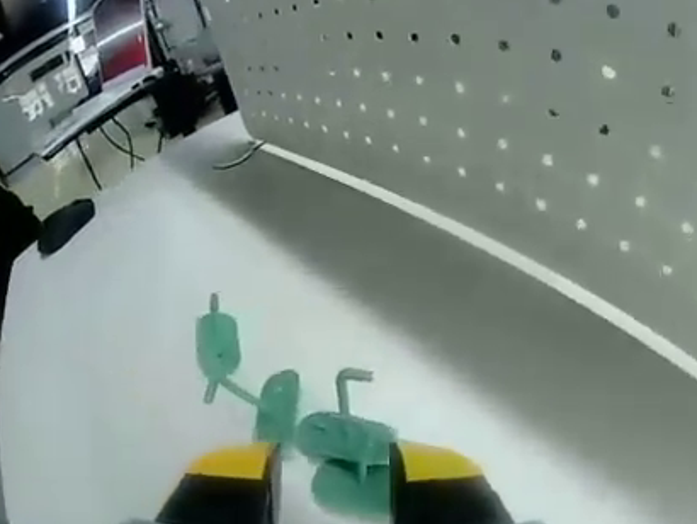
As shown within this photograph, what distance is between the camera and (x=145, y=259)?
284 mm

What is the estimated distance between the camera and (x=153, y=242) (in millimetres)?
301

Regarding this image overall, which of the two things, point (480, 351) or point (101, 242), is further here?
point (101, 242)

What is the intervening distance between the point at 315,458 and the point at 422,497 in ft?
0.272

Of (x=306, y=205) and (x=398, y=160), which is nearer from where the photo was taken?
(x=398, y=160)

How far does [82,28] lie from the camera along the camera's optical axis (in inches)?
149.04

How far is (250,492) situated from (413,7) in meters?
0.209

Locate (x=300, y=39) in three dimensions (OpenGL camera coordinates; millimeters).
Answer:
(-33, 164, -228)

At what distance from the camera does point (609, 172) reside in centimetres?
12.5

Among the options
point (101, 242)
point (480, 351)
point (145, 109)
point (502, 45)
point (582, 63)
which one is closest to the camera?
point (582, 63)

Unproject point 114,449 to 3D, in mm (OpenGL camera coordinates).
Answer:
(-134, -108, -154)

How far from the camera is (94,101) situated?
0.588 meters

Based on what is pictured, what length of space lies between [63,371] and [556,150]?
1.139 feet

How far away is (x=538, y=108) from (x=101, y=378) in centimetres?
30.0

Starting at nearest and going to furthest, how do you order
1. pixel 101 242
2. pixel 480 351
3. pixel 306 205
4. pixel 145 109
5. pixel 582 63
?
pixel 582 63, pixel 480 351, pixel 306 205, pixel 101 242, pixel 145 109

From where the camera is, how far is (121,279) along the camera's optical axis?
0.884ft

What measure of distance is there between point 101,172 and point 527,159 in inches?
145.87

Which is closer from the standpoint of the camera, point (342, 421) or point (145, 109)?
point (342, 421)

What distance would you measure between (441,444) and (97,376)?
0.723 ft

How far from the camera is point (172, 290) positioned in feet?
0.806

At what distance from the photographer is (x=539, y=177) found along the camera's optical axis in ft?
0.520

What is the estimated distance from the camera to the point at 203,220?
12.12 inches

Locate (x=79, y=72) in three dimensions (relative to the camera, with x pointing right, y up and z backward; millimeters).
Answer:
(-4220, 3103, -3927)
